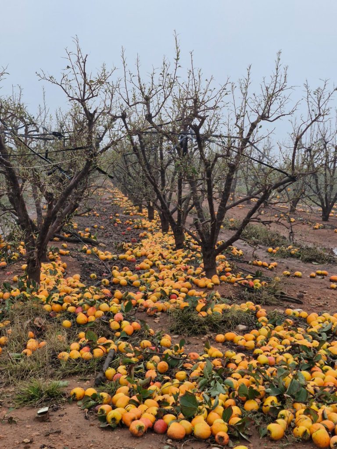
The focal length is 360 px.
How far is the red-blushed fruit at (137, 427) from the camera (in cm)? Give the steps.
Endpoints: (129, 428), (146, 428)
Actual size: about 12.5 cm
Apparent size = 146 - 129 = 17 px
Depth = focal length * actual size / apparent size = 360 * 12.5 / 17 = 264.7 cm
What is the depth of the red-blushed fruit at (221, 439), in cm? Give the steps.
Endpoints: (214, 438), (229, 438)
Actual size: about 9.9 cm
Apparent size = 229 - 214 = 15 px
Depth = focal length * actual size / apparent size = 360 * 9.9 / 15 = 237.6 cm
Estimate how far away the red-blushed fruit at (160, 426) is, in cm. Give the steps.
Endpoints: (160, 419), (160, 434)
Actual size: about 11.0 cm
Apparent size = 434 - 419 = 15 px
Depth = focal length * actual size / apparent size = 360 * 11.0 / 15 = 264.0 cm
